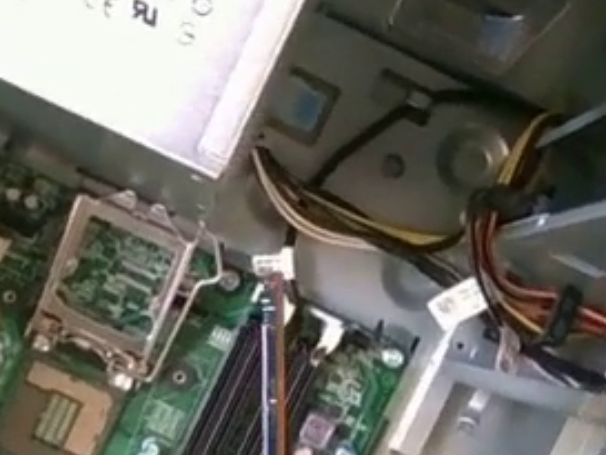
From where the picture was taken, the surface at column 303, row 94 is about 0.366 metres away.
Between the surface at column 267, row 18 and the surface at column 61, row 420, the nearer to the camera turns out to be the surface at column 267, row 18.
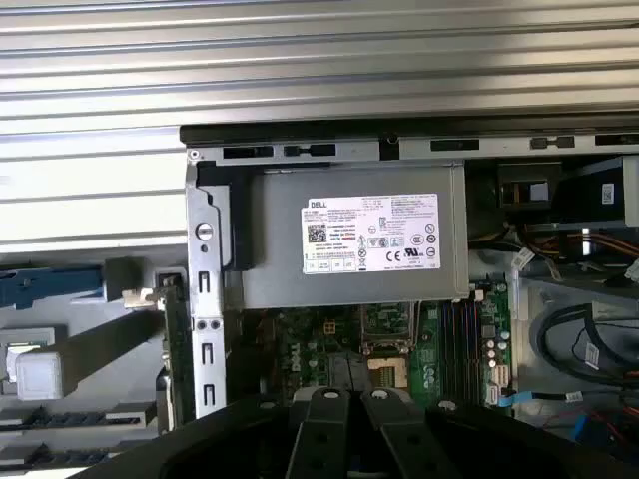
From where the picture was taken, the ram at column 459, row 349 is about 0.364 metres away.
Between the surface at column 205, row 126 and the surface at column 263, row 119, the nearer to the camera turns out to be the surface at column 205, row 126.
